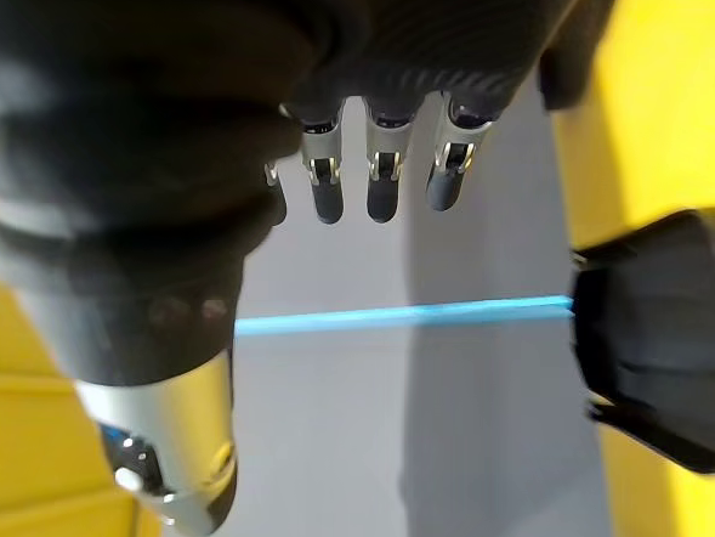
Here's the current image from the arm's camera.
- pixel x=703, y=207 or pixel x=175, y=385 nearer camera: pixel x=175, y=385
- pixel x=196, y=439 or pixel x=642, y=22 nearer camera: pixel x=196, y=439
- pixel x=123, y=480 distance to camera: 7.0 centimeters
